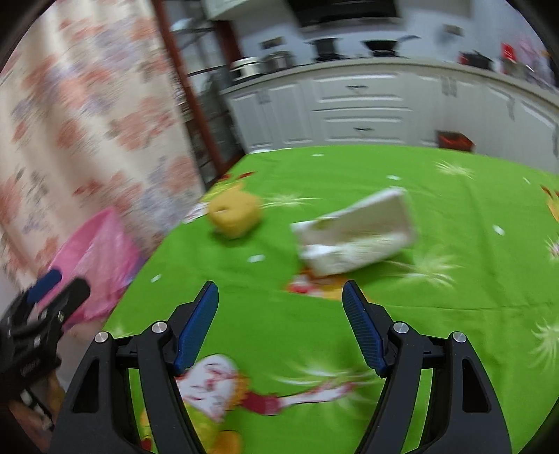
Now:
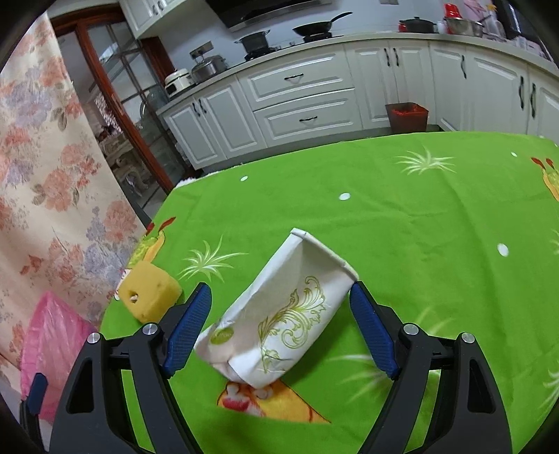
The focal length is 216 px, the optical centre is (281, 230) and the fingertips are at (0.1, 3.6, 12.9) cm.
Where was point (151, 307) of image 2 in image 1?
[239, 218]
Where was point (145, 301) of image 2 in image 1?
[235, 212]
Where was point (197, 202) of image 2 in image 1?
[277, 164]
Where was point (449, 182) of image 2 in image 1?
[467, 184]
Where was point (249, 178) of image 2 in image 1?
[321, 155]
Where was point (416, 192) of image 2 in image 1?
[443, 185]
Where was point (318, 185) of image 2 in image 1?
[375, 168]
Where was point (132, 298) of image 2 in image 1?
[220, 211]
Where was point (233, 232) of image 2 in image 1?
[309, 185]
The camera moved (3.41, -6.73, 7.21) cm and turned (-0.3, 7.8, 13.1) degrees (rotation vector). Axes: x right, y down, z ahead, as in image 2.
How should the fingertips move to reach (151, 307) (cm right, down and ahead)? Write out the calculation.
Match in image 1: (239, 218)
Lens distortion: too large to triangulate
Estimated depth ≈ 14.9 cm
Right of the camera ≈ -10.9 cm
Down from the camera ≈ 6.5 cm
Offset = (right, down, depth) − fingertips = (-10.9, 6.5, 14.9) − (0.1, 3.6, 12.9) = (-11.0, 2.9, 2.0) cm
Would closing now pinch that exact spot? no
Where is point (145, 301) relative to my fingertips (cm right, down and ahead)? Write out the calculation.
Match in image 1: (235, 212)
Lens distortion: too large to triangulate
Estimated depth ≈ 15.3 cm
Right of the camera ≈ -11.8 cm
Down from the camera ≈ 6.1 cm
Offset = (right, down, depth) − fingertips = (-11.8, 6.1, 15.3) − (0.1, 3.6, 12.9) = (-11.9, 2.5, 2.4) cm
Would closing now pinch that exact spot? no
